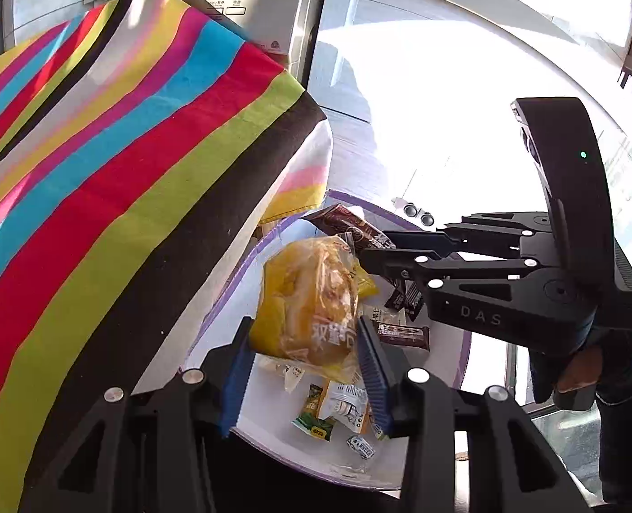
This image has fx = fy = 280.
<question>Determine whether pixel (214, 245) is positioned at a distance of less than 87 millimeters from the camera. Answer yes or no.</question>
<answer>no</answer>
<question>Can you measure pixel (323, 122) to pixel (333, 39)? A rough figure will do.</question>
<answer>roughly 178 millimeters</answer>
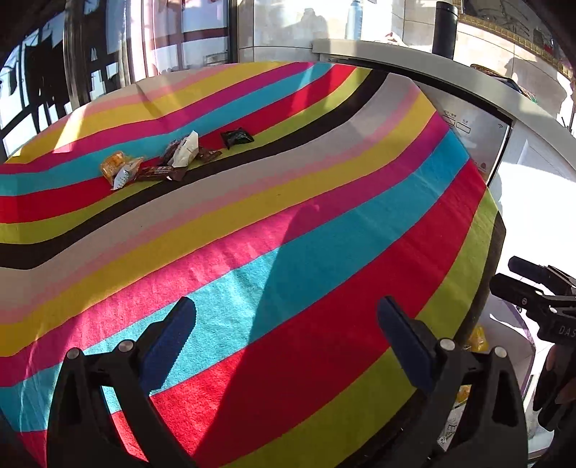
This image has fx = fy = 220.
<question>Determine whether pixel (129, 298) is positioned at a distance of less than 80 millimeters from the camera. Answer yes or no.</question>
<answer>no</answer>
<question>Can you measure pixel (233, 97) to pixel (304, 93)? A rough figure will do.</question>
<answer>roughly 163 millimeters</answer>
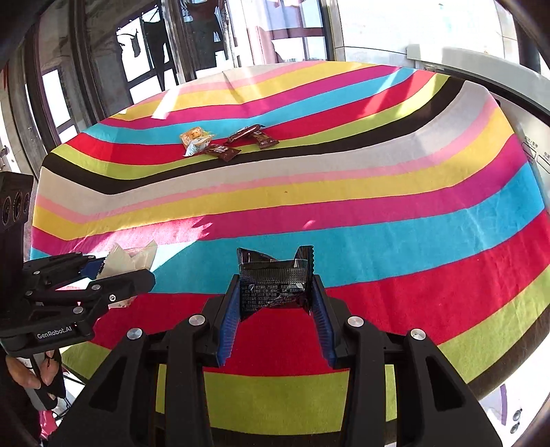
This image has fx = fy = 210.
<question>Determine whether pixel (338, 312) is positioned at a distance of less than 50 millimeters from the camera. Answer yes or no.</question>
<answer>no</answer>
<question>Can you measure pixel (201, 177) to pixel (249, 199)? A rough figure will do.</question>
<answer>roughly 122 millimeters</answer>
